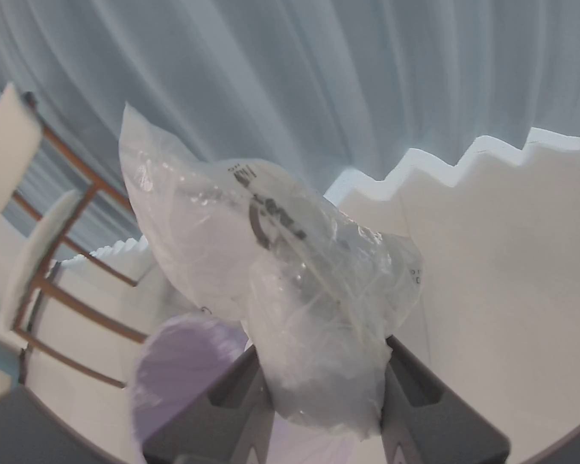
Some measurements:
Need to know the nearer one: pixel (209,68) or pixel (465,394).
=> Pixel (465,394)
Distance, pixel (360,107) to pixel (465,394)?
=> Approximately 544 millimeters
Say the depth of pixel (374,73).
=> Approximately 322 millimeters
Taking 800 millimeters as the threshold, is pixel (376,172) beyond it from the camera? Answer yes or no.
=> No
